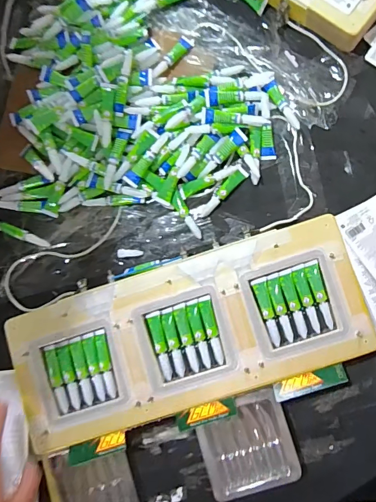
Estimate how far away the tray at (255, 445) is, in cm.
46.0
